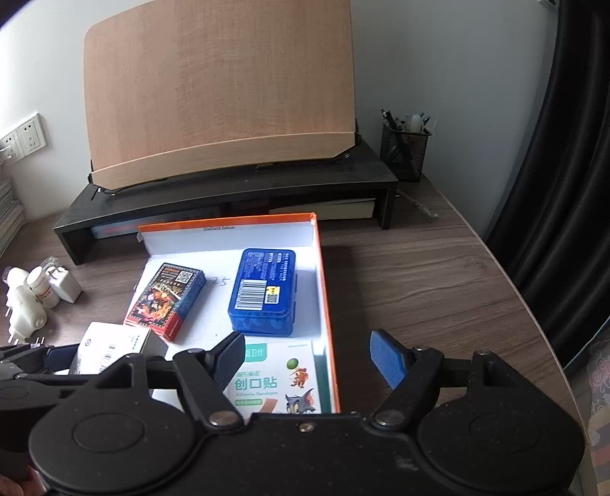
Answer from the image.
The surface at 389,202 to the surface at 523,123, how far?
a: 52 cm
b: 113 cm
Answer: a: 52 cm
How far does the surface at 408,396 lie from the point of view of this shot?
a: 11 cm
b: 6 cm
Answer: b: 6 cm
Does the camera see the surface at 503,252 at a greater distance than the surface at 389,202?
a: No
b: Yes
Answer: b: Yes
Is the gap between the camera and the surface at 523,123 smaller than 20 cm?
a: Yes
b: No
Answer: b: No
